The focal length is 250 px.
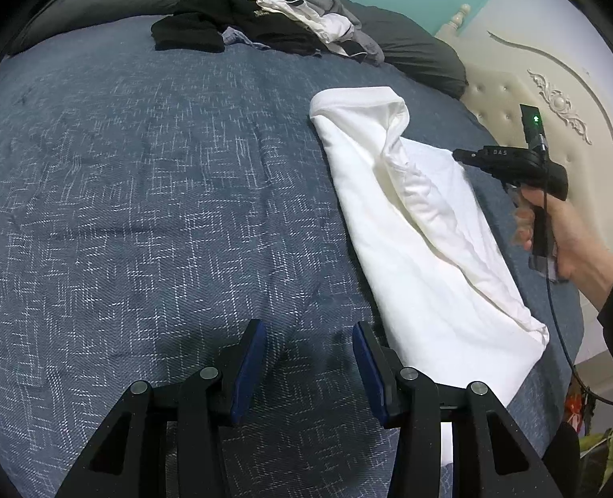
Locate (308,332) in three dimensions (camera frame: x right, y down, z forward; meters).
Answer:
(0.001, 0.049, 0.137)

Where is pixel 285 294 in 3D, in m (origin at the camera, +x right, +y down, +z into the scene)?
(-0.012, 0.026, 0.138)

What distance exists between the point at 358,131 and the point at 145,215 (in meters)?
0.187

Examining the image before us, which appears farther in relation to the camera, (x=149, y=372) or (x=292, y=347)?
(x=292, y=347)

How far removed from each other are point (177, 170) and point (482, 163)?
336 mm

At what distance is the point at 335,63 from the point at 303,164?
43.5cm

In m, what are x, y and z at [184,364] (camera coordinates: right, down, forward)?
(-0.062, 0.058, 0.103)

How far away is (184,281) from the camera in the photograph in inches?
4.77

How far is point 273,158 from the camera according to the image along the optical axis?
184mm

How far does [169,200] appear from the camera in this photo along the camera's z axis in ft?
0.440

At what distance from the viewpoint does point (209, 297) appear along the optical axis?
124 mm

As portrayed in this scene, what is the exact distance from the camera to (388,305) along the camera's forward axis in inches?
5.79

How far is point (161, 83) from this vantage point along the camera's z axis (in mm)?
188

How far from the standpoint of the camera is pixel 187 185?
14.4cm

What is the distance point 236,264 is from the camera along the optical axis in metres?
0.137

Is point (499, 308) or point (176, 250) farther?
point (499, 308)

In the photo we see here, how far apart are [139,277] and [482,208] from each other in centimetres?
45.2

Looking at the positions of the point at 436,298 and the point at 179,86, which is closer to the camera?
the point at 436,298

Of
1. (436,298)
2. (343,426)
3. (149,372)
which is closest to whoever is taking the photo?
(149,372)

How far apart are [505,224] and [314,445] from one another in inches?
18.99

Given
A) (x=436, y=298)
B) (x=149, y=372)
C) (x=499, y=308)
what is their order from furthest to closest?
1. (x=499, y=308)
2. (x=436, y=298)
3. (x=149, y=372)

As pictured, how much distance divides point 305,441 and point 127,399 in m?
0.097

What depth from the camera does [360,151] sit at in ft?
0.668
